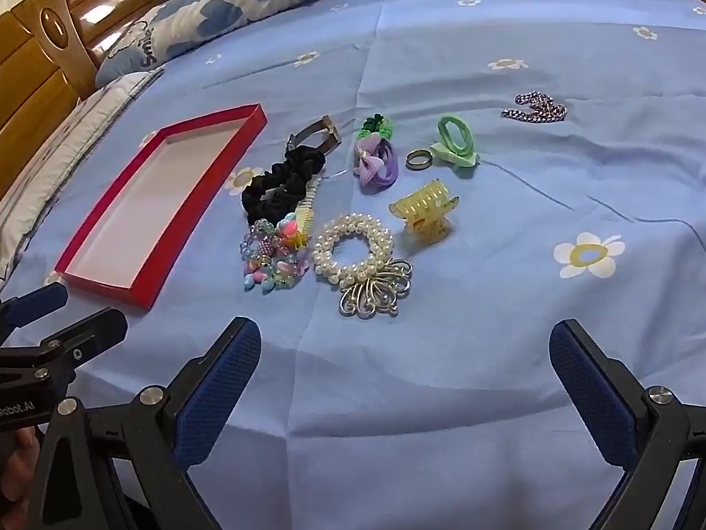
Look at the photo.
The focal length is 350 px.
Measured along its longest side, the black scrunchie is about 0.085 metres.
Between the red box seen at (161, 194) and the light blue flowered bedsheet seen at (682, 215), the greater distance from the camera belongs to the red box.
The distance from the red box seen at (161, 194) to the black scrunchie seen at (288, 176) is 0.203 metres.
